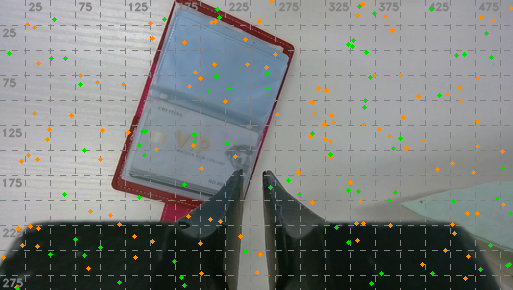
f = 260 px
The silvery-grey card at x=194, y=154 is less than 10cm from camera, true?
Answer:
no
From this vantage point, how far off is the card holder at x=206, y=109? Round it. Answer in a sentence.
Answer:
The distance from the camera to the card holder at x=206, y=109 is 20cm.
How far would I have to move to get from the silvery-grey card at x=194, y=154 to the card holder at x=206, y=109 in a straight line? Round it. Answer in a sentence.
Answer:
The vector from the silvery-grey card at x=194, y=154 to the card holder at x=206, y=109 has a length of 4cm.
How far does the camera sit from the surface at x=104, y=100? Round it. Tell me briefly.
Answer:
The camera is separated from the surface at x=104, y=100 by 19cm.
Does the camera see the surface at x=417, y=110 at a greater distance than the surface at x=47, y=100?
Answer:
yes
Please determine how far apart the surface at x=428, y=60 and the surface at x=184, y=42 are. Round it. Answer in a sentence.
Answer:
The surface at x=184, y=42 lies at a distance from the surface at x=428, y=60 of about 25cm.
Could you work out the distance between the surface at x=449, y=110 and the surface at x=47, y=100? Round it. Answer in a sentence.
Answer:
Taking depth into account, the surface at x=449, y=110 and the surface at x=47, y=100 are 38cm apart.
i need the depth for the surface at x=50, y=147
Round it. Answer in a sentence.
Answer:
Looking through the camera, the surface at x=50, y=147 is about 19cm away.
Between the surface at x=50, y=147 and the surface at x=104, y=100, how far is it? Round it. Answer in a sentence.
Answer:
Between the surface at x=104, y=100 and the surface at x=50, y=147, the distance is 5cm.
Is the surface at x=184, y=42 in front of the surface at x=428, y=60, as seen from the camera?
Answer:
yes
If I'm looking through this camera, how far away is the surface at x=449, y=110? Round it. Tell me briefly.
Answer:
The surface at x=449, y=110 appears at a camera distance of 29cm.
